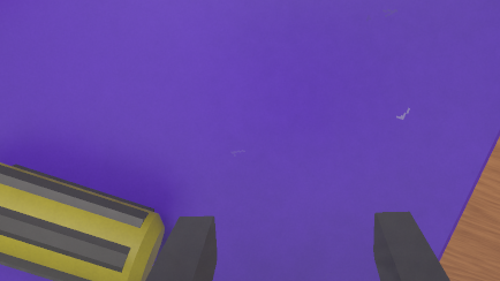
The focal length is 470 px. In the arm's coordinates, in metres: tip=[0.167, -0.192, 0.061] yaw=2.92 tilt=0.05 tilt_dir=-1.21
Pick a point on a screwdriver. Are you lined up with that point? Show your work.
Screwdriver: at (35, 222)
Where the gripper would land: (297, 158)
Offset right in the picture ≈ -0.069 m
Offset up in the picture ≈ -0.008 m
Picture right, in the arm's axes = (cos(yaw), sin(yaw)) = (cos(2.92), sin(2.92)) = (-0.976, 0.220)
Picture up, in the arm's axes = (-sin(yaw), cos(yaw)) = (-0.220, -0.976)
Move = offset right × picture right + offset up × picture up = -0.069 × (-0.976, 0.220) + (-0.008) × (-0.220, -0.976) = (0.069, -0.007) m
Target = tip + move = (0.167, -0.192) + (0.069, -0.007) = (0.236, -0.199) m
Distance to move = √(0.069² + (-0.007)²) = 0.069 m
Lined up (within 0.02 m)? 0.069 ≥ 0.02, so no
